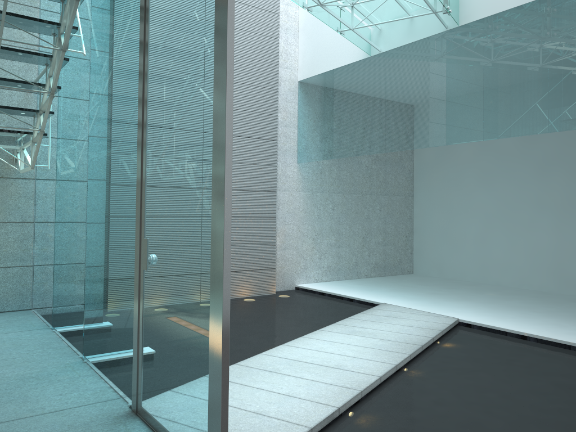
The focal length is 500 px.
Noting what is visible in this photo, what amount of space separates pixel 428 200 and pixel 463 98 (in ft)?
10.8

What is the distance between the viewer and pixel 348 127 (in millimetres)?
5709

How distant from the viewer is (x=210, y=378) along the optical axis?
171 cm

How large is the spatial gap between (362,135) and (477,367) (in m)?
2.94

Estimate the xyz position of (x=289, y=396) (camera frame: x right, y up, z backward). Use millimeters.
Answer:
(7, -1000, -2524)

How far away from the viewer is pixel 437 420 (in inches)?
94.3

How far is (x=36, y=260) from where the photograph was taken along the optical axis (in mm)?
4488

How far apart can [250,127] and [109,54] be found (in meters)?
3.09

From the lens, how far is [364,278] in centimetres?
713

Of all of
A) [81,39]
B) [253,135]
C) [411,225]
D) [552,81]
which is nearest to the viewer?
[81,39]

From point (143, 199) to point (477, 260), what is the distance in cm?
571

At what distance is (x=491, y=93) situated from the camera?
427 centimetres

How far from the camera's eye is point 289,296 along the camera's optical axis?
19.3 ft

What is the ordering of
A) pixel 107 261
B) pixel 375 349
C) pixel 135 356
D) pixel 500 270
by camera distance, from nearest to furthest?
1. pixel 135 356
2. pixel 107 261
3. pixel 375 349
4. pixel 500 270

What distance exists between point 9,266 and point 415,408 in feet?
12.4

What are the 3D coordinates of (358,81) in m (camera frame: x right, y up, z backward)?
(0.79, 1.32, -5.60)

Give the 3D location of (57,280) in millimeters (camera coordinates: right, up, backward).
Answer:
(-1731, -618, -3746)

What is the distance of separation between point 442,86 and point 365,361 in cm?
276

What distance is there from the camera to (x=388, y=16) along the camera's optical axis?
16.7 feet

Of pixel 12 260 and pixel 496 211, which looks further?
pixel 496 211

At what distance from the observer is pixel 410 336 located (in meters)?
3.78

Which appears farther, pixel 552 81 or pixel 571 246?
pixel 571 246
